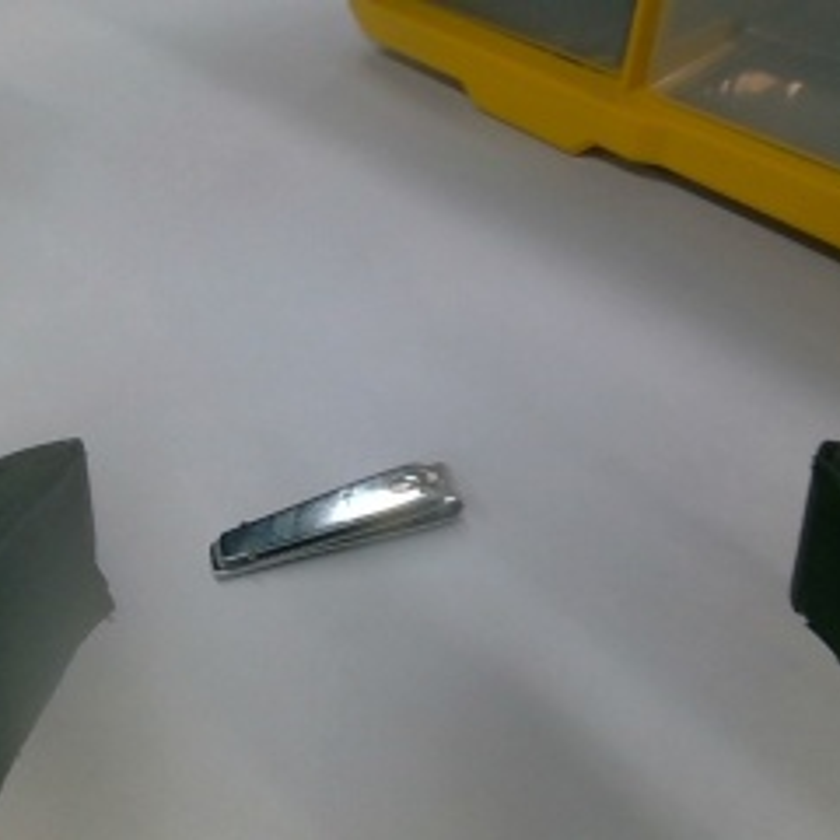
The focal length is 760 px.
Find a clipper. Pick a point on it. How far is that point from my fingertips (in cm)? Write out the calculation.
Where the fingertips would meet: at (433, 463), depth ≈ 11.2 cm
Clipper: at (334, 516), depth ≈ 17.2 cm
Forward = object depth - fingertip depth = 17.2 - 11.2 = 6.0 cm
Right of the fingertips ≈ -1.8 cm
Down from the fingertips ≈ 1.5 cm
Straight-line distance = √(forward² + right² + down²) = √(6.0² + (-1.8)² + 1.5²) = 6.4 cm
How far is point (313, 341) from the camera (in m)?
0.217
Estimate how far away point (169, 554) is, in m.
0.174
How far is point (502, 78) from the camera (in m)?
0.278
